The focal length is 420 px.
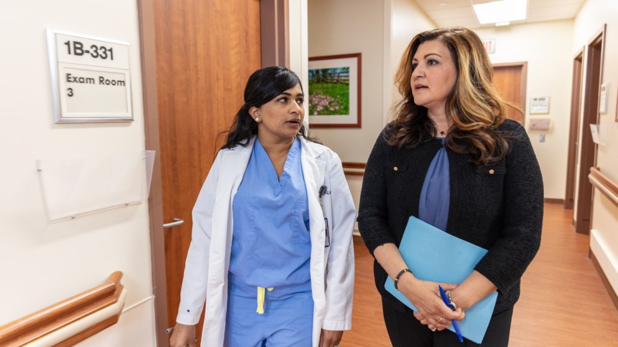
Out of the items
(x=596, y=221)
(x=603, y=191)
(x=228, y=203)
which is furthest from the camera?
(x=596, y=221)

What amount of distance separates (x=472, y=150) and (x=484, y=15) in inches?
215

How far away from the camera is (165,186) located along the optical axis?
5.94 ft

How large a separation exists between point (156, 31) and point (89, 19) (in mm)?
442

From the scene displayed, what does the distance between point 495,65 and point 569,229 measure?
2.90 m

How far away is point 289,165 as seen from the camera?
148 cm

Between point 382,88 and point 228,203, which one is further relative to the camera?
point 382,88

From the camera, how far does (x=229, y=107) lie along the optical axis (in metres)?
2.23

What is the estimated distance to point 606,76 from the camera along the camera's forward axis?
381 cm

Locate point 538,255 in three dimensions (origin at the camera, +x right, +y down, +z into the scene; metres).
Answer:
(2.33, 0.84, 4.30)

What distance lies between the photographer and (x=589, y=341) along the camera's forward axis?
2.61 m

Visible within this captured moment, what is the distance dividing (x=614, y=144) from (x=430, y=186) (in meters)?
2.94

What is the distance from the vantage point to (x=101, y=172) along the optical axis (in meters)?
1.34

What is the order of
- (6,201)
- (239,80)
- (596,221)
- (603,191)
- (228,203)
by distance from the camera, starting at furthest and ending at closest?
(596,221), (603,191), (239,80), (228,203), (6,201)

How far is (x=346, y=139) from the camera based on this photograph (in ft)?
15.2

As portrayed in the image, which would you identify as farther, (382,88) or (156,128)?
(382,88)

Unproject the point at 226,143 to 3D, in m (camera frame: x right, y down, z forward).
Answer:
(-0.31, -0.11, 1.58)

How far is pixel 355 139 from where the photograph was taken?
15.0ft

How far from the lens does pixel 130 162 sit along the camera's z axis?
4.74 ft

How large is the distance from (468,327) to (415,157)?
0.51m

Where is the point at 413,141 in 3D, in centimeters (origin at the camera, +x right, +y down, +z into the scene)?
(33, -10, 133)

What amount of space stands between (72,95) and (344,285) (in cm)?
105
